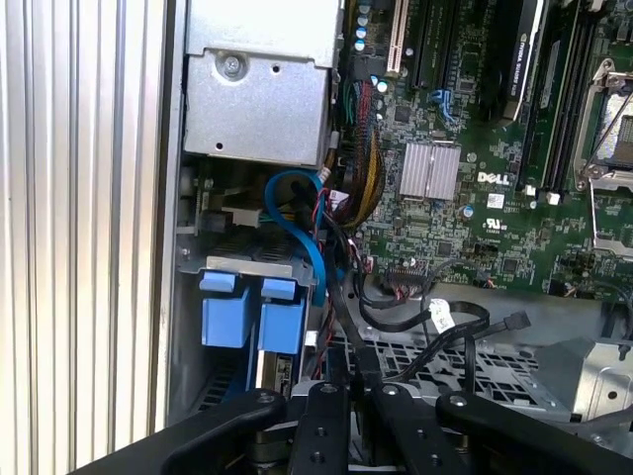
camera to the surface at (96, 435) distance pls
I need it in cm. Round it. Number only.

40

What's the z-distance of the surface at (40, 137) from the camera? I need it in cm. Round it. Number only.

34

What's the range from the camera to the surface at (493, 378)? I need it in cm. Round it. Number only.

30

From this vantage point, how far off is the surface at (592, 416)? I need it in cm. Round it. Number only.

26

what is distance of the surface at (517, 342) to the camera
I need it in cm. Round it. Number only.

35

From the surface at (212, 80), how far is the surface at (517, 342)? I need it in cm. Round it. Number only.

33

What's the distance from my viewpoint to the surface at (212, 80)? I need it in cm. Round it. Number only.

18

